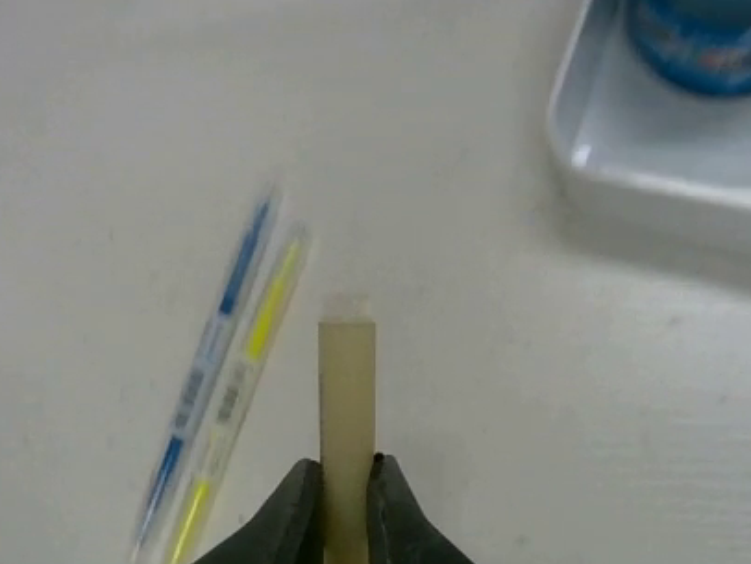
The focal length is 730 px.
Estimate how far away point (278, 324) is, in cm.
26.7
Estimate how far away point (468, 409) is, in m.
0.242
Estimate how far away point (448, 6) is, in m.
0.257
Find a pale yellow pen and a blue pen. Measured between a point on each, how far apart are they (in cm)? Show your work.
Pale yellow pen: pixel (243, 378), depth ≈ 26.9 cm
Blue pen: pixel (221, 326), depth ≈ 27.4 cm
Gap across the image ≈ 2.2 cm
Depth gap = 27.4 - 26.9 = 0.5 cm
Distance = √(gap across the image² + depth gap²) = √(2.2² + 0.5²) = 2.3 cm
